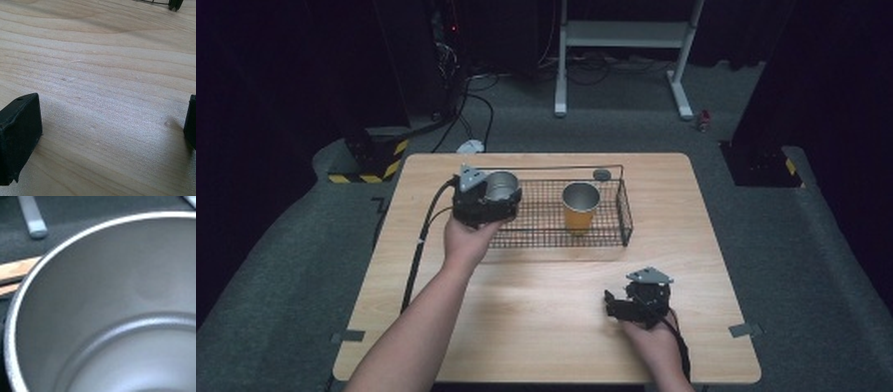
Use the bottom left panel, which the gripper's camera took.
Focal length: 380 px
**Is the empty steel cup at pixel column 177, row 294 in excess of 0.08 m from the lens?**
yes

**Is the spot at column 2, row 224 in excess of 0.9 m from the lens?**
yes

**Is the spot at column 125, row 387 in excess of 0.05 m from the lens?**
yes

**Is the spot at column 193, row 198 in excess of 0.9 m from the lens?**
yes

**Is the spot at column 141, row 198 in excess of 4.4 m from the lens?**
no

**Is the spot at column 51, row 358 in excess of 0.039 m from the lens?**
yes

